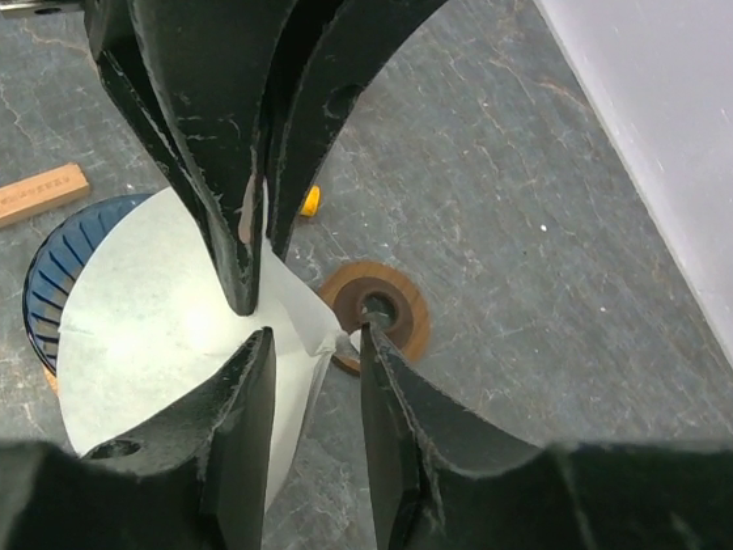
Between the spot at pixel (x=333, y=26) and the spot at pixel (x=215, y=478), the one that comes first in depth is the spot at pixel (x=215, y=478).
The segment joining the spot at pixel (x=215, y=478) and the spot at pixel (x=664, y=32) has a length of 72.9 cm.
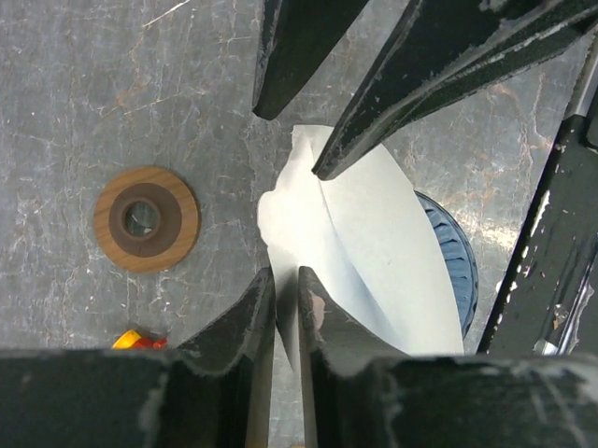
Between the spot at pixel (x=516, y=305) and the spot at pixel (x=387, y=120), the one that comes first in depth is the spot at pixel (x=387, y=120).
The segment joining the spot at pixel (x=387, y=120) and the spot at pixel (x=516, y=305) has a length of 34.6 cm.
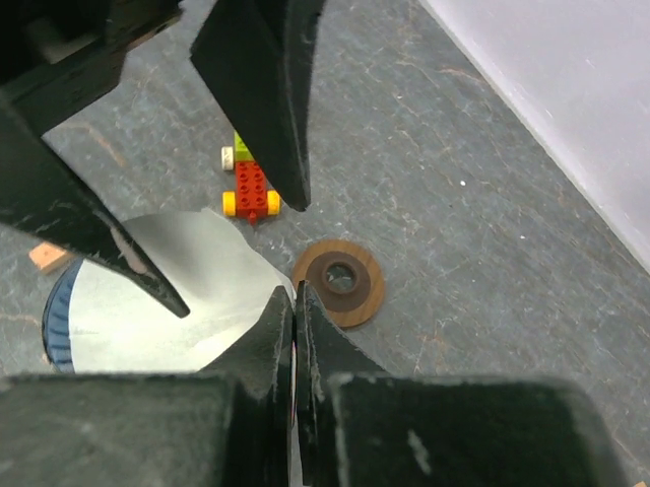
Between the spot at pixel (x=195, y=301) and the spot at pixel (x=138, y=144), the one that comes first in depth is the spot at pixel (x=195, y=301).
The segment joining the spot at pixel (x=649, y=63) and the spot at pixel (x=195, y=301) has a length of 58.5 cm.
